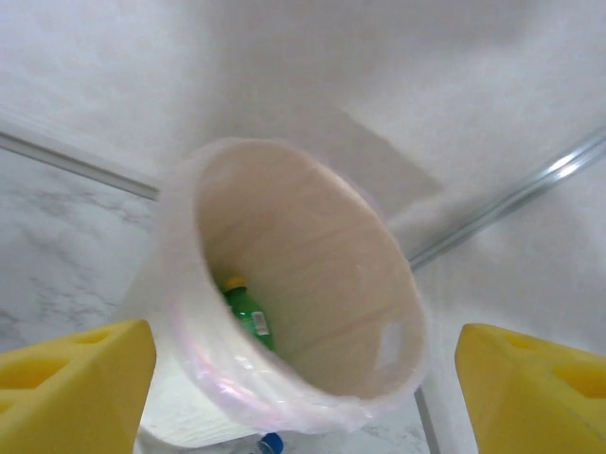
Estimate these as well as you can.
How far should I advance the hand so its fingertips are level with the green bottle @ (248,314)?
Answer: Something like 0.294 metres.
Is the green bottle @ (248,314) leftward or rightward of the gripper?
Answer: From what I can see, left.
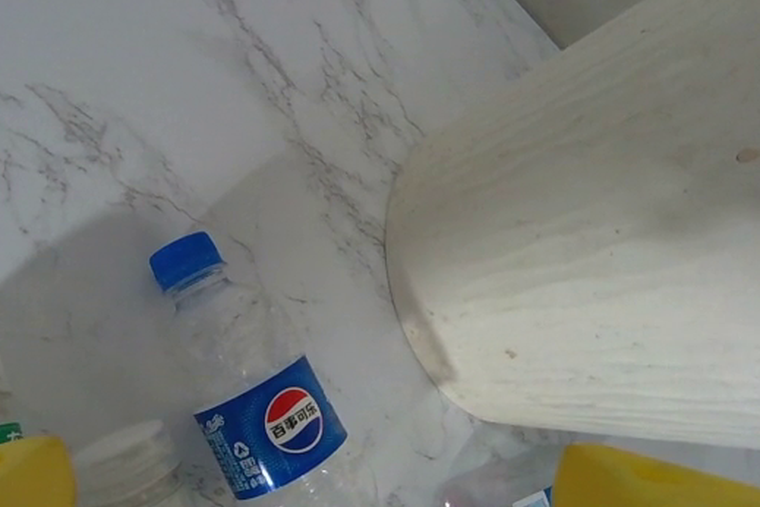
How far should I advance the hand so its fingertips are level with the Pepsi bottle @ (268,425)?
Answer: Something like 0.107 metres.
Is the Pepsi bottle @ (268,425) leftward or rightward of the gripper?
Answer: From what I can see, left.
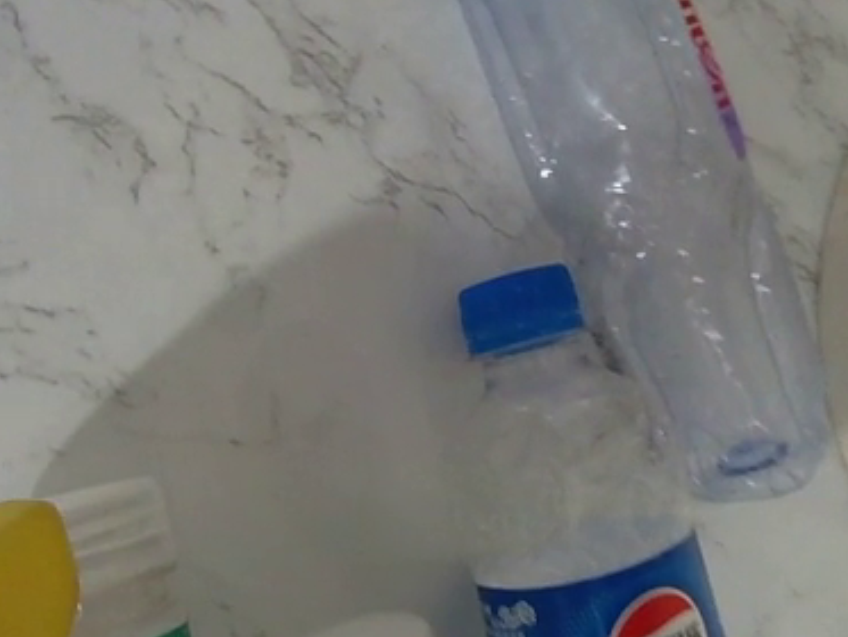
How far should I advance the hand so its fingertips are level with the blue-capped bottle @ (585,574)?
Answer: Something like 0.071 metres.
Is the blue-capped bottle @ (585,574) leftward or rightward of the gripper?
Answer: From what I can see, right.
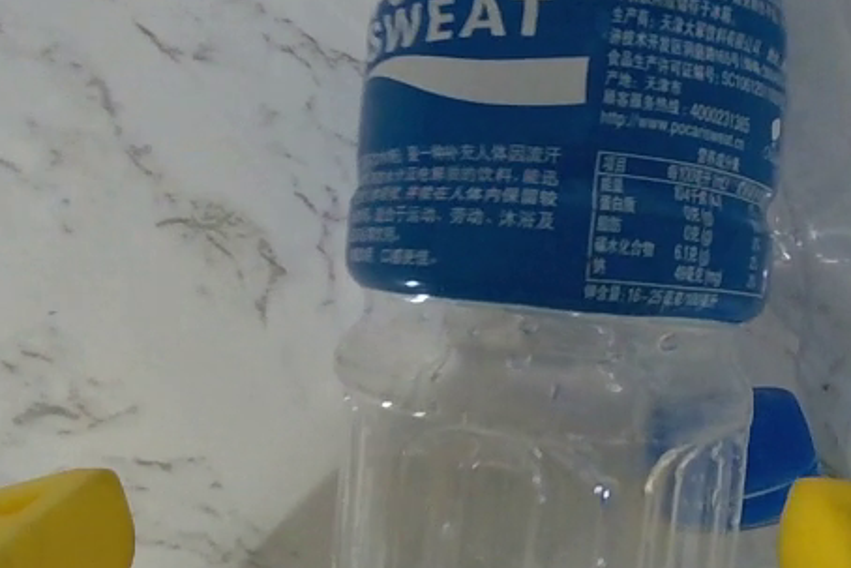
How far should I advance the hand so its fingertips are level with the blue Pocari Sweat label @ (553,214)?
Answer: Something like 0.010 metres.
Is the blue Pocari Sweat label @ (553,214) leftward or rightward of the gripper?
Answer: From what I can see, right.
